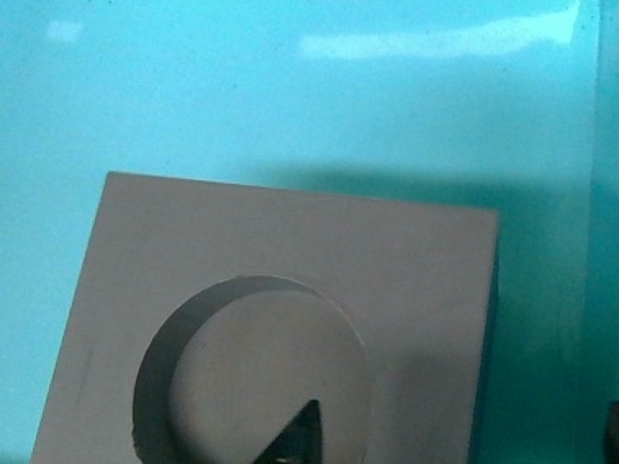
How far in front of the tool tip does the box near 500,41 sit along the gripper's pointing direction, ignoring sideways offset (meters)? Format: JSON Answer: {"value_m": 0.164}
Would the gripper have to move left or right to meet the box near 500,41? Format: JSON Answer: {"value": "right"}
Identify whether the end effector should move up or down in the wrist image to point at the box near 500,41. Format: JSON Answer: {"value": "up"}
